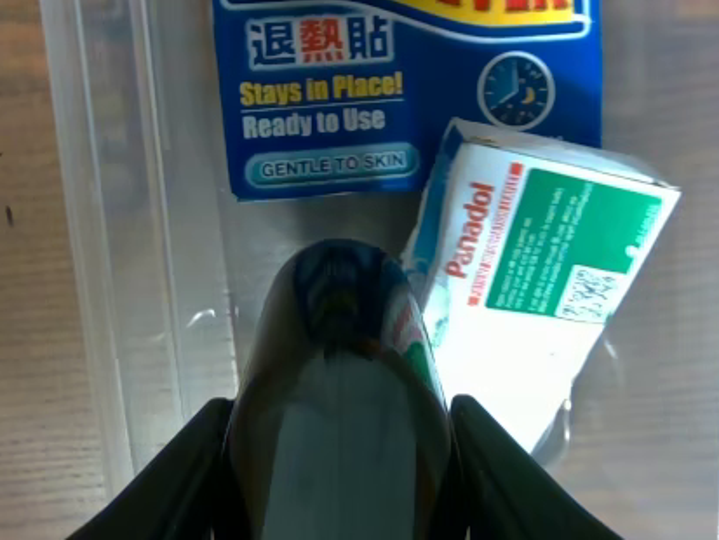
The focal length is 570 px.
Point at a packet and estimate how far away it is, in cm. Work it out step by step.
Position in the image: (545, 209)
Endpoints: (420, 215), (606, 318)
Span in pixels = √((606 − 420)² + (318 − 215)²) = 213 px
True span ≈ 5.1 cm
Distance from the camera = focal length × true span ÷ span in pixels = 570 × 5.1 ÷ 213 = 13.6 cm
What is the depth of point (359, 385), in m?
0.077
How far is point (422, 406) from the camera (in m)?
0.078
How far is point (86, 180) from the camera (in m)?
0.175
